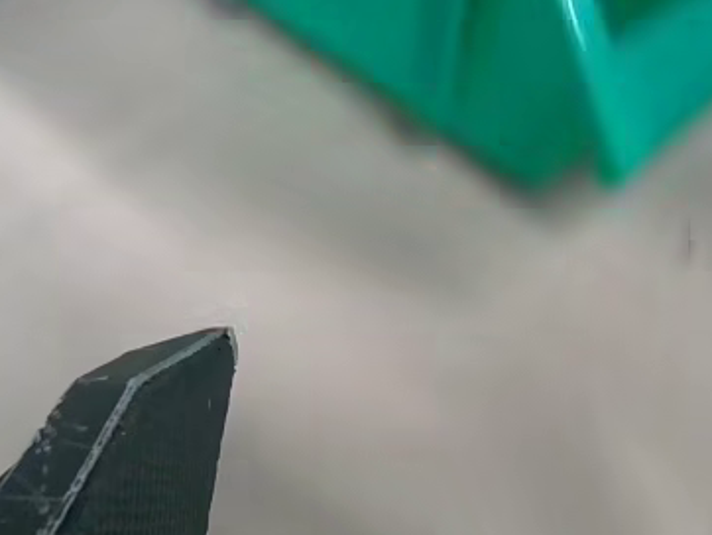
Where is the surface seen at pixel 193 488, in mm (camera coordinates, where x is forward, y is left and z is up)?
(86, 18, -24)

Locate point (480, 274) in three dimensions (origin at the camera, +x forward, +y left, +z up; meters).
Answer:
(0.190, -0.031, -0.002)

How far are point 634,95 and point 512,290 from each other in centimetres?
5.4

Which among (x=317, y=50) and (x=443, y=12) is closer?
(x=443, y=12)

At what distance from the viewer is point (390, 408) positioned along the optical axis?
164mm

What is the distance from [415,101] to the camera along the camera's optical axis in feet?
0.655

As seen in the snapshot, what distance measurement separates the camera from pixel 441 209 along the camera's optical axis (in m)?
0.203

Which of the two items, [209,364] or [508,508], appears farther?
[508,508]

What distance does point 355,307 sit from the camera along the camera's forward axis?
7.20 inches

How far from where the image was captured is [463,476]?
0.501ft

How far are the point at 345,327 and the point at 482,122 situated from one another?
5.9cm

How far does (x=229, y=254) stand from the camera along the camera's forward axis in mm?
190

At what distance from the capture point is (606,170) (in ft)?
0.514

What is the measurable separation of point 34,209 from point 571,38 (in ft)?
0.432

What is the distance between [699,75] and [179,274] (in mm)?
129

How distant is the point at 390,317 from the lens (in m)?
0.181

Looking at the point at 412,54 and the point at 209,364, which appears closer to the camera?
the point at 209,364

